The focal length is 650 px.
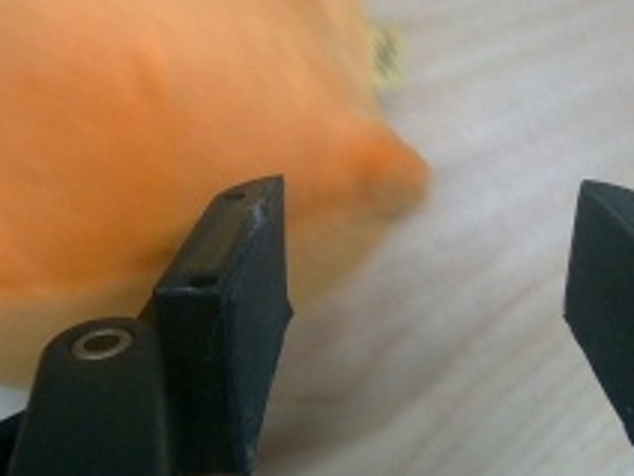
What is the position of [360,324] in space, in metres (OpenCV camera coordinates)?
(0.012, 0.024, 0.181)

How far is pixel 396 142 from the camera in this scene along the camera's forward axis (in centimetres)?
20.6

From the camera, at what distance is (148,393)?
0.217 ft

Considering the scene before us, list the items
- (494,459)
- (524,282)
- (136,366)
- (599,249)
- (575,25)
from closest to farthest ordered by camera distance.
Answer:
(136,366) → (599,249) → (494,459) → (524,282) → (575,25)

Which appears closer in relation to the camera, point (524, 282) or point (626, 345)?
point (626, 345)

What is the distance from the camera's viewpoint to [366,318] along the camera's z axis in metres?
0.181

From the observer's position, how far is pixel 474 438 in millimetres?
166

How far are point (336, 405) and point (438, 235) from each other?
0.058 meters

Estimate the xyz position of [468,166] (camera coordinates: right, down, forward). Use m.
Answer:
(0.048, -0.023, 0.203)

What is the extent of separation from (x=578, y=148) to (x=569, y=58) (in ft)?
0.126

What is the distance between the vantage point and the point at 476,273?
18.6cm

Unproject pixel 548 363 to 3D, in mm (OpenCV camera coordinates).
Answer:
(63, 34, 174)

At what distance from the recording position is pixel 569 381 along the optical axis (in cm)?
17.1

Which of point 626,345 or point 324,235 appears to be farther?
point 324,235

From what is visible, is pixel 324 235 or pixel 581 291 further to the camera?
pixel 324 235

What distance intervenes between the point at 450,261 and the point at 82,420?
0.457ft

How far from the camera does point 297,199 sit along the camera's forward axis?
0.639ft

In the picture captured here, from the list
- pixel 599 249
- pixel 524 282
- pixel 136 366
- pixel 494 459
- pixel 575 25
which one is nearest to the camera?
pixel 136 366

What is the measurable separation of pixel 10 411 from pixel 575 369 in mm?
148

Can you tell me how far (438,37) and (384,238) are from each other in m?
0.083

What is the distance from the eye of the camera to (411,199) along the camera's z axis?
0.198 metres

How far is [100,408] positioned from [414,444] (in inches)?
4.61

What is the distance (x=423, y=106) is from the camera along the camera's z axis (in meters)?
0.213
